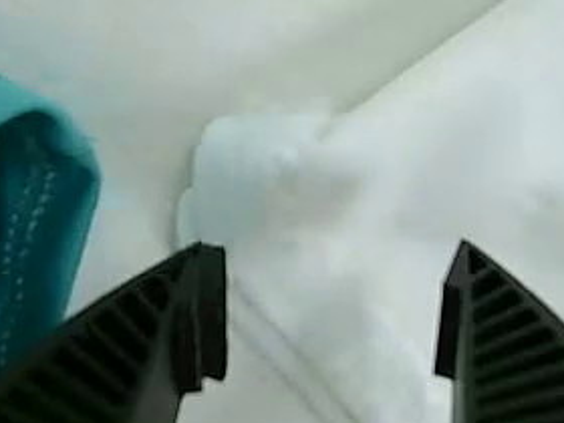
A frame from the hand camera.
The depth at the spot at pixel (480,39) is 14.8 centimetres.
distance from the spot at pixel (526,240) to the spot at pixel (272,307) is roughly 4.8 centimetres
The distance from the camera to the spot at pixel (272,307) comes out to 17.1 centimetres.
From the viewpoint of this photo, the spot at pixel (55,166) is 14.2 centimetres away.
